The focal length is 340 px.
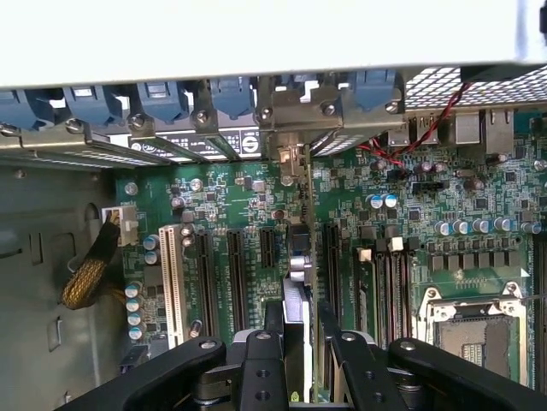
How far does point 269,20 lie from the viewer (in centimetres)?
6.4

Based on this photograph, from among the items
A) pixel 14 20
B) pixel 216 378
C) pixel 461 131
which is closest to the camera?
pixel 14 20

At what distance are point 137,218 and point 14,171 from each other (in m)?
0.083

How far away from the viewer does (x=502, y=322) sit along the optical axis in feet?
0.740

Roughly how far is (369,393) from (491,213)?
19.8 centimetres

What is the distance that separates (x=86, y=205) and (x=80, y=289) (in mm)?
63

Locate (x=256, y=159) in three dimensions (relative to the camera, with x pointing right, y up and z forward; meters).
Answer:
(-0.010, 0.032, 0.216)

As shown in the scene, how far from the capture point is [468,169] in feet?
0.722

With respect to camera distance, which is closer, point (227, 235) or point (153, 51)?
point (153, 51)

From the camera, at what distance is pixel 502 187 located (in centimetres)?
22.2

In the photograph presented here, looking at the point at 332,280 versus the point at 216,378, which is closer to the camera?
the point at 216,378

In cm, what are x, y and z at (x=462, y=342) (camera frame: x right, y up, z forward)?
(12.9, -9.0, 22.6)

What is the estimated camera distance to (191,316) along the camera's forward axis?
0.724 ft

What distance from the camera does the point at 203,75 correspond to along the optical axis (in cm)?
6.5

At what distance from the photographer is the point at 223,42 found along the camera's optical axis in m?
0.064

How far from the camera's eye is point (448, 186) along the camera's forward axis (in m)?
0.221

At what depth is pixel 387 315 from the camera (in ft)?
0.734

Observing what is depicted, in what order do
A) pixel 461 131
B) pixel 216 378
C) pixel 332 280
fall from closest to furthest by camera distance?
pixel 216 378 < pixel 461 131 < pixel 332 280

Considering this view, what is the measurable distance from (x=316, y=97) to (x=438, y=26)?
0.046m

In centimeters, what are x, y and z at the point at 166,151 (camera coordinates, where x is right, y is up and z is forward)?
(-4.8, 2.6, 15.2)

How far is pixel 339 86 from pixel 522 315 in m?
0.220

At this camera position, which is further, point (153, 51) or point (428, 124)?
point (428, 124)

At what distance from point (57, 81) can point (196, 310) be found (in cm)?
18.1
